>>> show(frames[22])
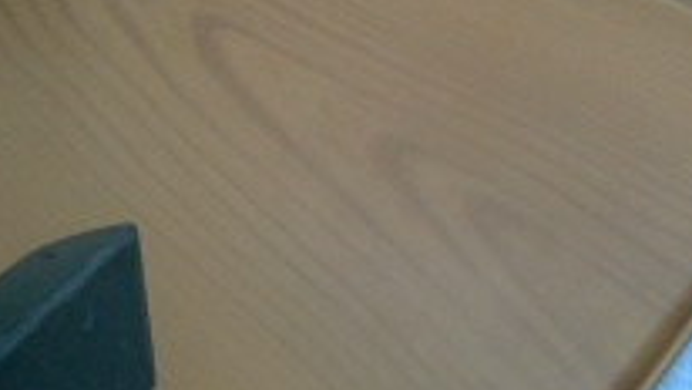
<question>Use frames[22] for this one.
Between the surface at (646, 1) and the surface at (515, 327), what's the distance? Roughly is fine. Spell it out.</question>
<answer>Fourteen centimetres</answer>
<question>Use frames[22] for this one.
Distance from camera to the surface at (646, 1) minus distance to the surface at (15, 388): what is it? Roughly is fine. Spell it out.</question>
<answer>Nineteen centimetres</answer>
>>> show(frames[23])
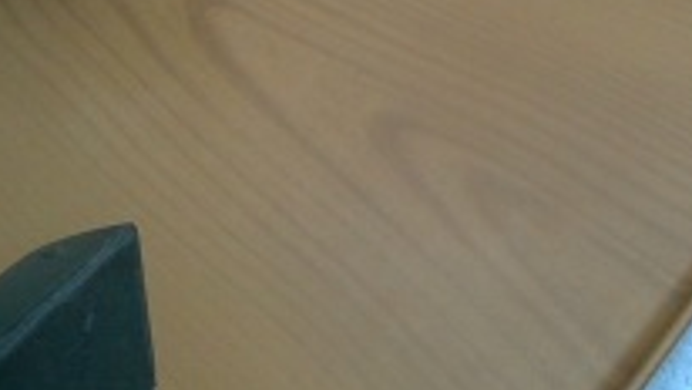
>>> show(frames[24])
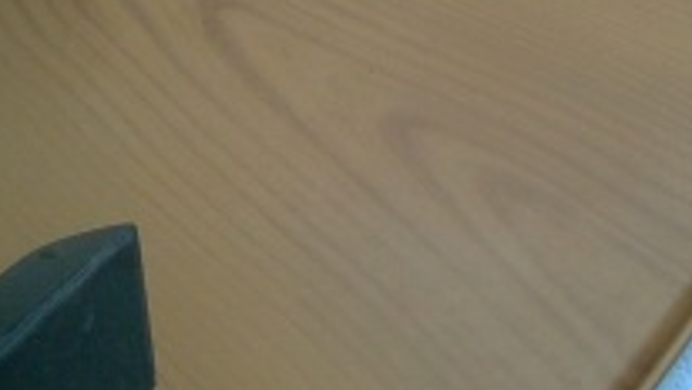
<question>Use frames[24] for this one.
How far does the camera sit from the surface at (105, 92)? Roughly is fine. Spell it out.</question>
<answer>Twenty-eight centimetres</answer>
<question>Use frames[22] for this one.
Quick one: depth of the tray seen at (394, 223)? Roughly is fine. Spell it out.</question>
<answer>Twenty-two centimetres</answer>
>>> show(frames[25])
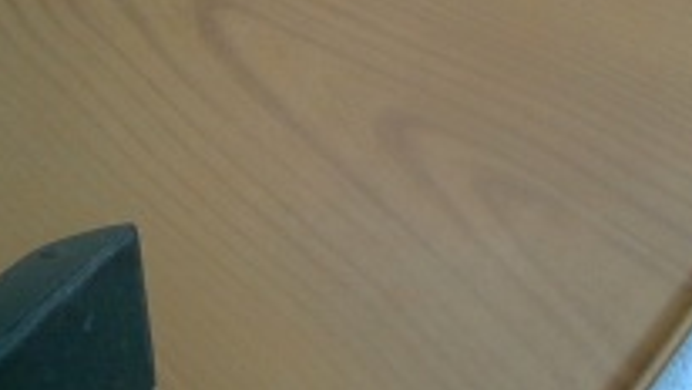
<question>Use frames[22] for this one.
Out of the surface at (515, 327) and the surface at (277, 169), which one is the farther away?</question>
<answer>The surface at (277, 169)</answer>
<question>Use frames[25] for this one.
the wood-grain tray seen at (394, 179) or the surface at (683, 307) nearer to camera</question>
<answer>The surface at (683, 307)</answer>
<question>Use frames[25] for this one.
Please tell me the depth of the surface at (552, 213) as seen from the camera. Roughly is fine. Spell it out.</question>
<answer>Twenty centimetres</answer>
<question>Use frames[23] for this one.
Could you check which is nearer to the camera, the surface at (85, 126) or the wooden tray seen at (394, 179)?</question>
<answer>The wooden tray seen at (394, 179)</answer>
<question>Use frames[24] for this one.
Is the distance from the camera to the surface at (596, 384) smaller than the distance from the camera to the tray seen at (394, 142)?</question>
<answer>Yes</answer>
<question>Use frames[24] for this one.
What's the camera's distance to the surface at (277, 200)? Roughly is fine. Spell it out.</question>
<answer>Twenty-three centimetres</answer>
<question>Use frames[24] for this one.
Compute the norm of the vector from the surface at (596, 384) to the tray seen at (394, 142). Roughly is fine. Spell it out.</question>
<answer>Ten centimetres</answer>
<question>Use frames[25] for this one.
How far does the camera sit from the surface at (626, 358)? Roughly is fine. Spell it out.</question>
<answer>Eighteen centimetres</answer>
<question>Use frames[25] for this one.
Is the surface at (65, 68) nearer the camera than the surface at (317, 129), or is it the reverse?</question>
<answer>The surface at (317, 129)</answer>
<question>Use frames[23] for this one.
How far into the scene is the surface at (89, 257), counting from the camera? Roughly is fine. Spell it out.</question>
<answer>Eight centimetres</answer>
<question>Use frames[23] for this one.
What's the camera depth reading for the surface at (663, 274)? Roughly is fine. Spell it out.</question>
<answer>Nineteen centimetres</answer>
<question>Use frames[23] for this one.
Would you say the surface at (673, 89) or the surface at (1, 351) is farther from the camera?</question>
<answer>The surface at (673, 89)</answer>
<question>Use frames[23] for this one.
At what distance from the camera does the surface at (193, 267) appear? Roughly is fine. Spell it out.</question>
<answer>Twenty-two centimetres</answer>
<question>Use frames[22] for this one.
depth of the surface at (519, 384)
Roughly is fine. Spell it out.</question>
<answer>Nineteen centimetres</answer>
